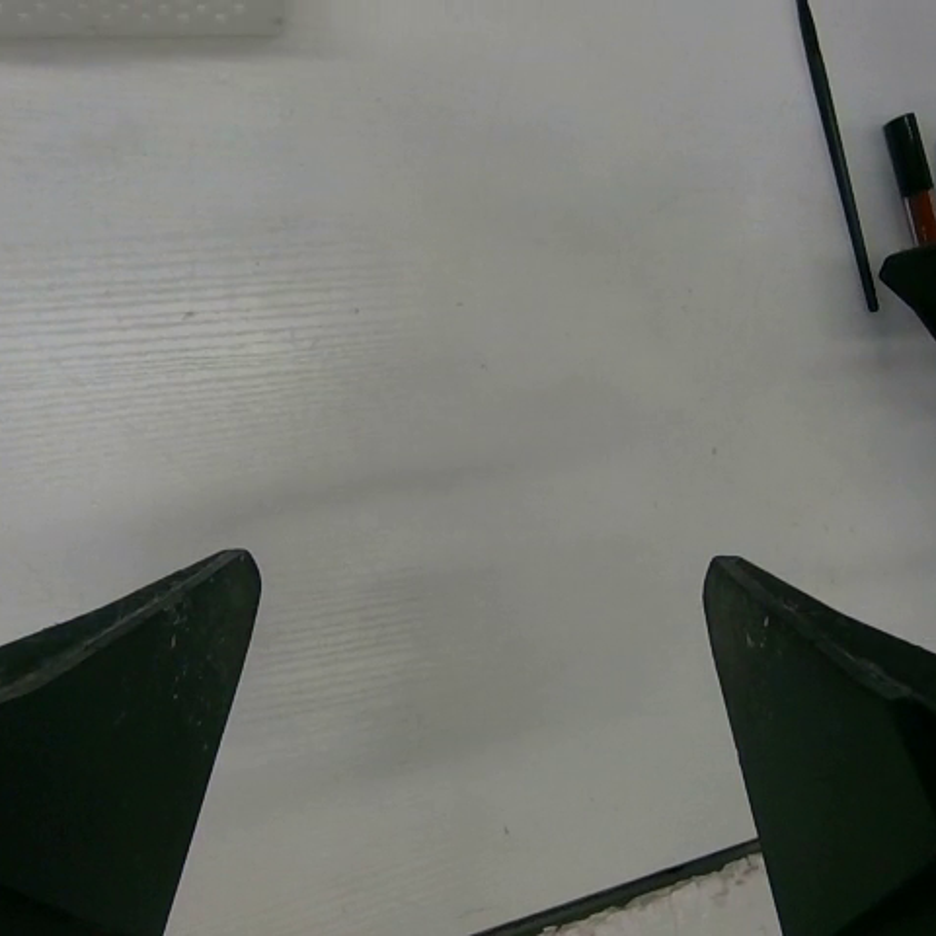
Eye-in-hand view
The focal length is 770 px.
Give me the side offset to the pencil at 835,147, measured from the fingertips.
Looks like 162 mm to the right.
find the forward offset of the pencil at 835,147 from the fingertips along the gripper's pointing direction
I'd say 275 mm.
